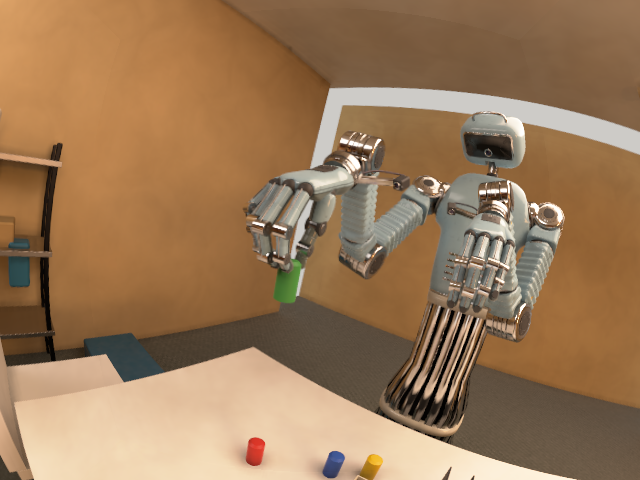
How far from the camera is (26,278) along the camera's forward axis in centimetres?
90.0

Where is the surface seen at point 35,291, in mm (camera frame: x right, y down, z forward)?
(-1638, 297, 1122)

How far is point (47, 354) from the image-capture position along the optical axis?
1.173m

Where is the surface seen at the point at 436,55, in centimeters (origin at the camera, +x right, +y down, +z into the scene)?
(90.0, -142.6, 185.4)

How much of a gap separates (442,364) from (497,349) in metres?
2.506

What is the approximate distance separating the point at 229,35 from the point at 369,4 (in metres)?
1.047

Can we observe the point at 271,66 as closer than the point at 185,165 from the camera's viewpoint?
No

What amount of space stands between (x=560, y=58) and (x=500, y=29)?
483 millimetres

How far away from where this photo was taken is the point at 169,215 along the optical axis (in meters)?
1.850

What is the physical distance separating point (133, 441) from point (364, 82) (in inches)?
124.48

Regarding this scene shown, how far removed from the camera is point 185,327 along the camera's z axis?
2.161m

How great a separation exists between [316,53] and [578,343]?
385.3 centimetres

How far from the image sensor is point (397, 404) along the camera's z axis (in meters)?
0.781

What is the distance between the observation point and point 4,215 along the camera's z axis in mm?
906

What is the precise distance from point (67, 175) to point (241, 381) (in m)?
1.495

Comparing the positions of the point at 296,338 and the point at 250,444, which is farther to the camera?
the point at 296,338

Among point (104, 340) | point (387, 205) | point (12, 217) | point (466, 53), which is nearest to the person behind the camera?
point (12, 217)

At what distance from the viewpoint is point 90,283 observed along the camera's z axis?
143.9 cm

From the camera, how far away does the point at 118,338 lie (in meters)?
1.442

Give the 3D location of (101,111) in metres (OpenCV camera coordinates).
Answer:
(-1.251, -0.735, 1.256)

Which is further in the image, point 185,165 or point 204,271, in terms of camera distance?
point 204,271

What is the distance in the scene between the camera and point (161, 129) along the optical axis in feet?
5.331

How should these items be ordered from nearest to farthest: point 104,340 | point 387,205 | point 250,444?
point 250,444, point 104,340, point 387,205
